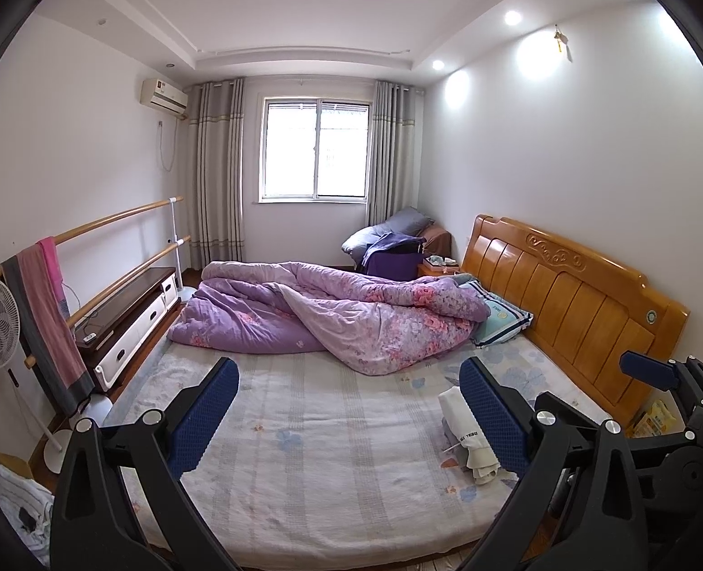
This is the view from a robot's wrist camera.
What depth does the camera see point column 193, row 236 at? In centimetres, please. Format: JSON
Answer: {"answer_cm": 317}
Need depth of point column 223, row 118 from the camera. In centimetres, please. Format: JSON
Answer: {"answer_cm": 270}
distance from camera to point column 472, row 189? In centimetres, please. Format: JSON
Answer: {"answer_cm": 229}
how far away is point column 187, row 130 from the camera in this shot
In centimetres, please. Format: JSON
Answer: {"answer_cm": 265}
Judge whether point column 290, row 231 lies more than 260 centimeters away from the camera. Format: JSON
Answer: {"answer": true}
